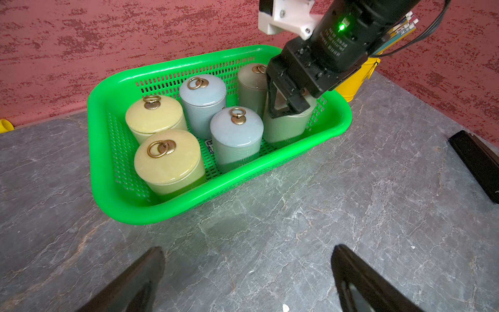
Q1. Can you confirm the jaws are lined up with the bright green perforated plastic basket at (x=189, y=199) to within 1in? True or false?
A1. False

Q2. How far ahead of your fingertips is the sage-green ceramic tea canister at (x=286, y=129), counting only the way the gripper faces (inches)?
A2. Close to 8.5in.

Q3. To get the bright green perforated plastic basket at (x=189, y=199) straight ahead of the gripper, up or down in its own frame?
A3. Move the gripper down.

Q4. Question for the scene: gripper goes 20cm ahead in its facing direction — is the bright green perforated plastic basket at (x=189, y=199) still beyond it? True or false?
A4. False

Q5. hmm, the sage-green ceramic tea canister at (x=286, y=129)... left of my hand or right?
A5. The sage-green ceramic tea canister at (x=286, y=129)? right.

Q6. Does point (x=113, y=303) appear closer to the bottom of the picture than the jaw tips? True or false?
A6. True.

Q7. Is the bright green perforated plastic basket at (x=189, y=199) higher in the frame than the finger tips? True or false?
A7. True.

